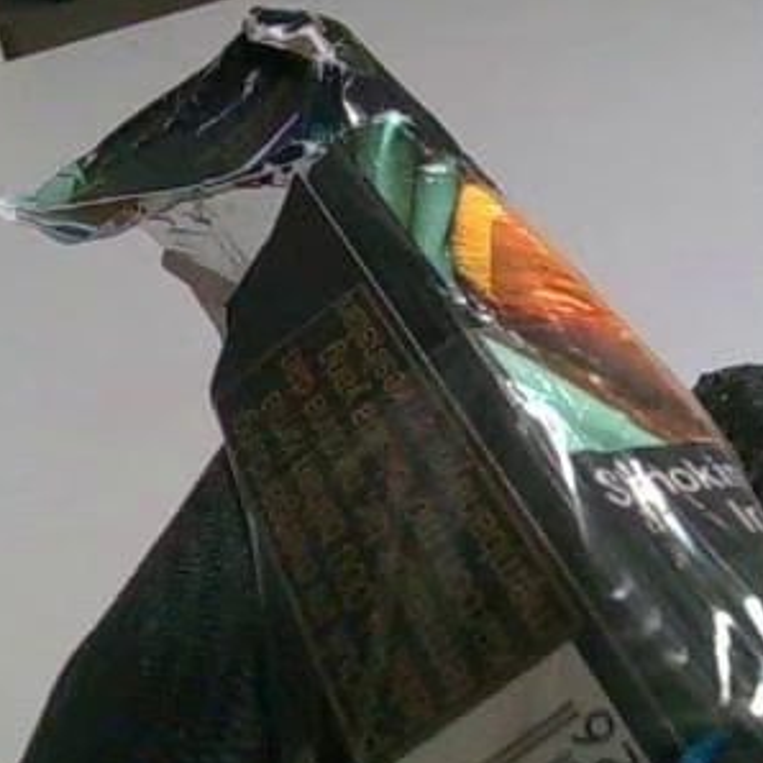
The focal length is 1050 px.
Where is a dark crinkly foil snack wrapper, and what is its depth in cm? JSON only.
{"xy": [569, 700], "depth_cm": 5.8}
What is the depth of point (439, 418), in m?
0.062
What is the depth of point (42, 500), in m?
0.252
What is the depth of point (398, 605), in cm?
6.2
